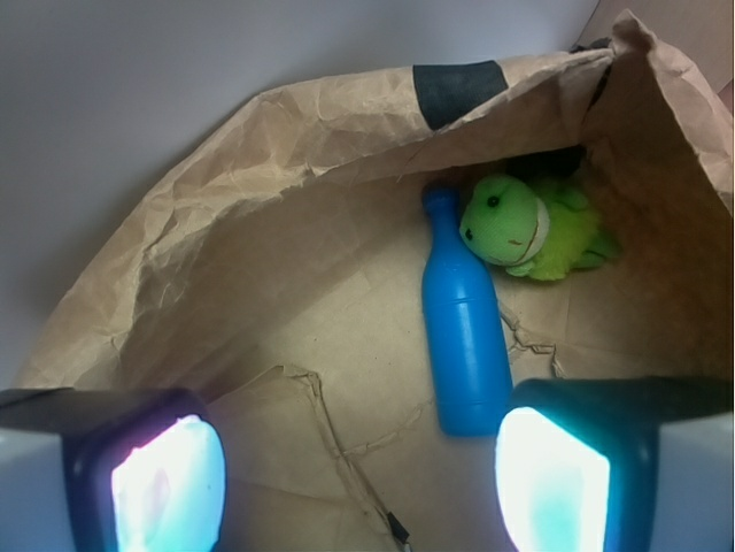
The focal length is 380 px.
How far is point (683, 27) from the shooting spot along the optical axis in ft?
0.483

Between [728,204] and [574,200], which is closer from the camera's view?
[728,204]

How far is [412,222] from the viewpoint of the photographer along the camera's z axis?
190 mm

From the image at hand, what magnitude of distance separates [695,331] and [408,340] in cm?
13.2

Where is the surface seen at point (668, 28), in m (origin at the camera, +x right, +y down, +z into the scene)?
(0.150, -0.119, 0.154)

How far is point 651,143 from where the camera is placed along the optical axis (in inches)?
3.79

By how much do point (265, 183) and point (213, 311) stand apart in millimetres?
76

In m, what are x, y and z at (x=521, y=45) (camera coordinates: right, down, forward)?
(0.082, -0.113, 0.172)

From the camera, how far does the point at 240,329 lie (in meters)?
0.181

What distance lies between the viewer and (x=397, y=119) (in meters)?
0.099

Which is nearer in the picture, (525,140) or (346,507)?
(525,140)

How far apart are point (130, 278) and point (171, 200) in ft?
0.083

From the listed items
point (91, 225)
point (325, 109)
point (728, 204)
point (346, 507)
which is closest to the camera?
point (728, 204)

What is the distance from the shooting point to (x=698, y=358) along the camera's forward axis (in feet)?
0.526

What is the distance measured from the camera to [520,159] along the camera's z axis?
0.504 ft

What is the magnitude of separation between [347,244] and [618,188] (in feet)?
0.383

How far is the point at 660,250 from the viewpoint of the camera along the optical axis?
0.513 feet

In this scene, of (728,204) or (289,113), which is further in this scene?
(289,113)

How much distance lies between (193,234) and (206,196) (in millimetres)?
13

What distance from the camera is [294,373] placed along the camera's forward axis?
0.182 metres

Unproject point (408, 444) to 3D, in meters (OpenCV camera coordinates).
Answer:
(0.027, 0.075, 0.173)

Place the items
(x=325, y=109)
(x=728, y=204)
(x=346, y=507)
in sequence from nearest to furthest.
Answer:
(x=728, y=204) → (x=325, y=109) → (x=346, y=507)

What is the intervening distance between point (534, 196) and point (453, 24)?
0.244 ft
